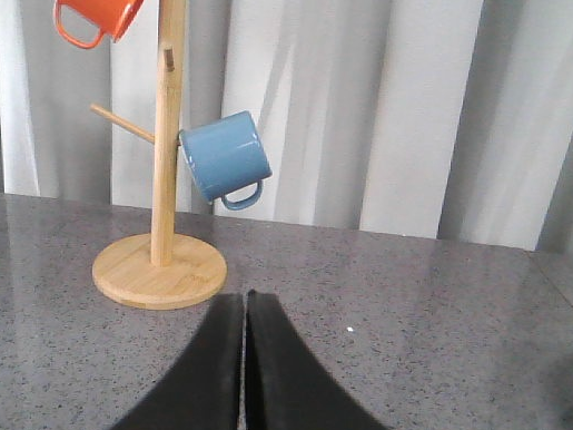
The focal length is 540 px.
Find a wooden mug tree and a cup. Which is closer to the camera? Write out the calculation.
Wooden mug tree: pixel (160, 270), depth ≈ 53.4 cm
Cup: pixel (225, 153), depth ≈ 47.8 cm
Compare the depths: 47.8 < 53.4
Closer: cup
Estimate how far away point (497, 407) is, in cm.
41.8
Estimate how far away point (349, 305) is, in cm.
52.8
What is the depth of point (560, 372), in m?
0.462
